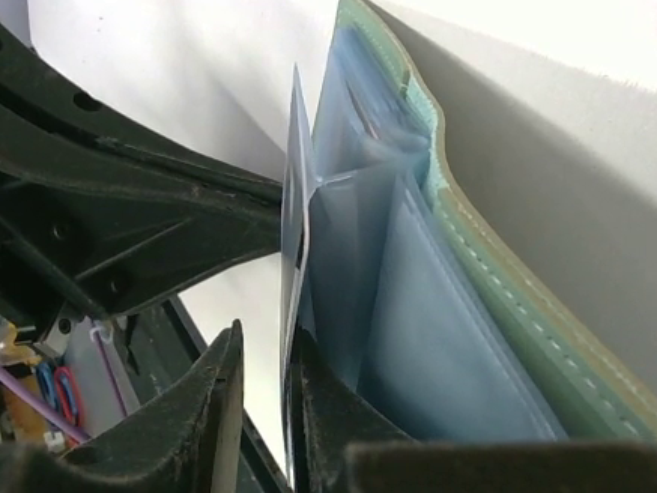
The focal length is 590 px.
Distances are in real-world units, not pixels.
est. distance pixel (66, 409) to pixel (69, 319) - 61.5 centimetres
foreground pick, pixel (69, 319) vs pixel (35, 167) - pixel (35, 167)
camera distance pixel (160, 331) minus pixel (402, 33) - 23.4 centimetres
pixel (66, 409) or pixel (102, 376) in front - pixel (102, 376)
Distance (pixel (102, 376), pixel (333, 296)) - 51.5 centimetres
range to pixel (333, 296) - 13.1 centimetres
